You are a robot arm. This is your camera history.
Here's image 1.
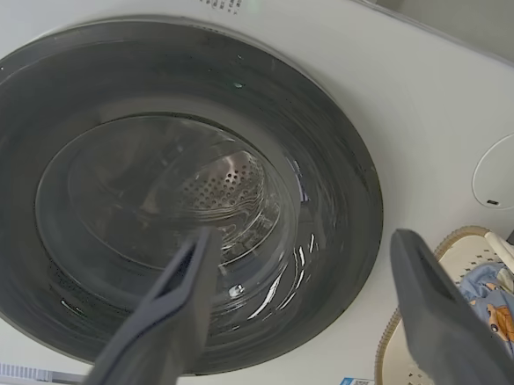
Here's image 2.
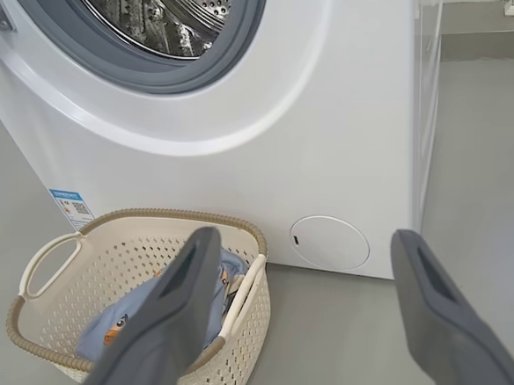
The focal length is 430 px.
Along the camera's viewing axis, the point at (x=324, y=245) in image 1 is 0.499 meters out.
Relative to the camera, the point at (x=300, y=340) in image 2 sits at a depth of 0.552 meters.
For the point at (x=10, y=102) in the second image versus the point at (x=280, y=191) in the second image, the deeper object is the point at (x=10, y=102) in the second image.
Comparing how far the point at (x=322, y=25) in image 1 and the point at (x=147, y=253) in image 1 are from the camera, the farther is the point at (x=147, y=253) in image 1.
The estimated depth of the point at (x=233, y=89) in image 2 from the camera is 0.477 meters.
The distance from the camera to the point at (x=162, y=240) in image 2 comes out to 0.630 meters.
